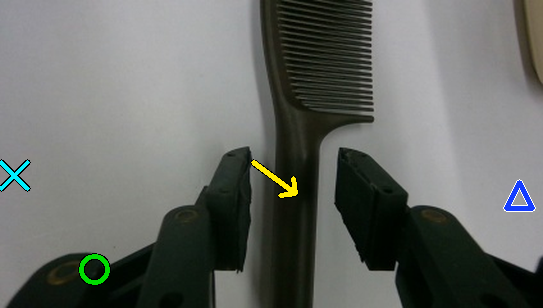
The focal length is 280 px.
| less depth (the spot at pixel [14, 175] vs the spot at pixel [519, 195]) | The spot at pixel [14, 175] |
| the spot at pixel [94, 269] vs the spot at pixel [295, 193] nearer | The spot at pixel [94, 269] |
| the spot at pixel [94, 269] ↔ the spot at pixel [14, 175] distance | 9.0 centimeters |
